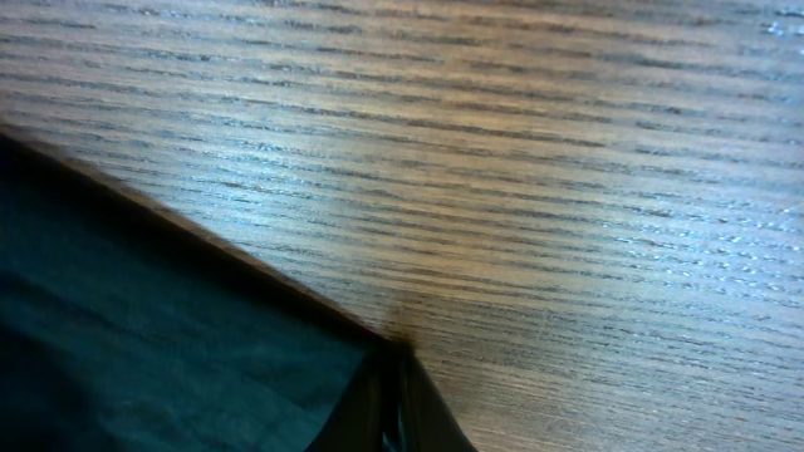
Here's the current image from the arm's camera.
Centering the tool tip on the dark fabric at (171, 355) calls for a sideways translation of 55 mm left.
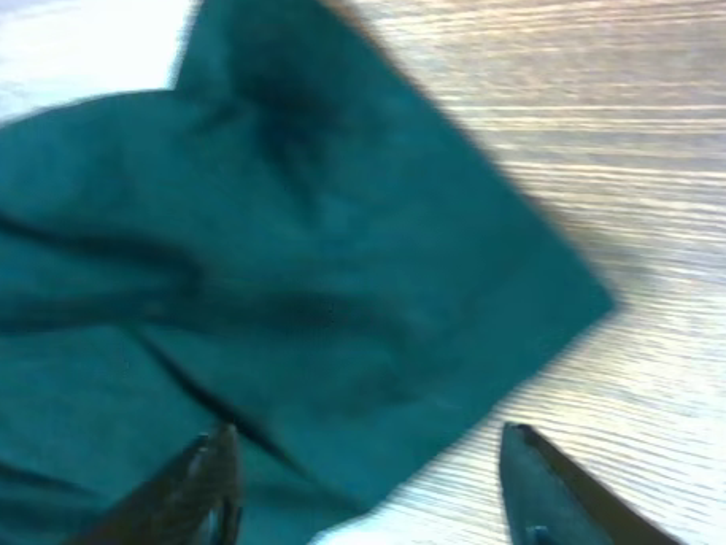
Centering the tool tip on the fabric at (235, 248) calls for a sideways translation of 74 mm left.
